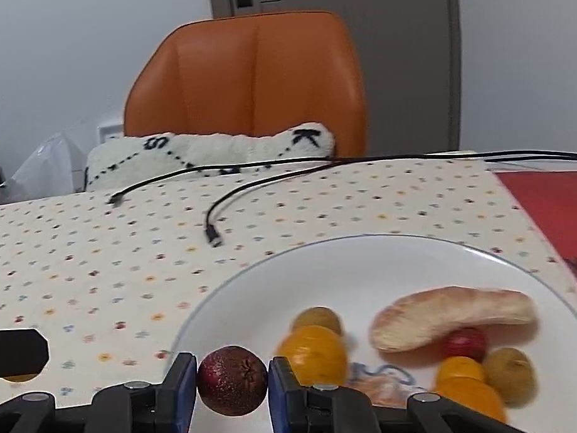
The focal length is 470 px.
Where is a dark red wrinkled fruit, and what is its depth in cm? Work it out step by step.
Location: (230, 375)
Endpoints: (231, 346), (231, 415)
Apparent size = 415 - 346 = 69 px
True size ≈ 2.0 cm
Depth = focal length · true size / apparent size = 470 · 2.0 / 69 = 13.6 cm
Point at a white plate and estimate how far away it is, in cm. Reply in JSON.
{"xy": [355, 276], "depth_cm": 27.8}
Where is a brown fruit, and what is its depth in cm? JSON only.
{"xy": [509, 369], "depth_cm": 18.8}
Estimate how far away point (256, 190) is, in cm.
47.0
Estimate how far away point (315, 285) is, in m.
0.28
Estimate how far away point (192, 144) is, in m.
0.81
